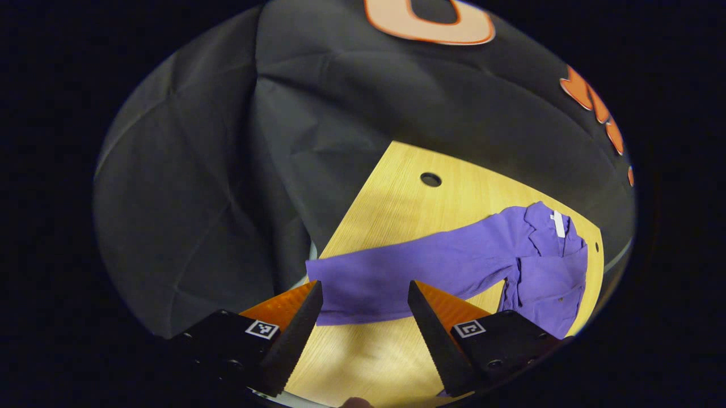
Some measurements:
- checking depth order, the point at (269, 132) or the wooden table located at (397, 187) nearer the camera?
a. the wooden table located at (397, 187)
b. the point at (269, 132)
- a
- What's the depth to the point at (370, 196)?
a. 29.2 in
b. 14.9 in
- b
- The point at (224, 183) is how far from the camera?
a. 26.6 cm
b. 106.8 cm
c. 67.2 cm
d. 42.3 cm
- d
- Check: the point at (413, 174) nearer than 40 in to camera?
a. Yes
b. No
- a
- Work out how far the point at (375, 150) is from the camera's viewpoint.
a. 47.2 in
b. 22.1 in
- b
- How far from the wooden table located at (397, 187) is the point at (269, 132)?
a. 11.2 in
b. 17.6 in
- b
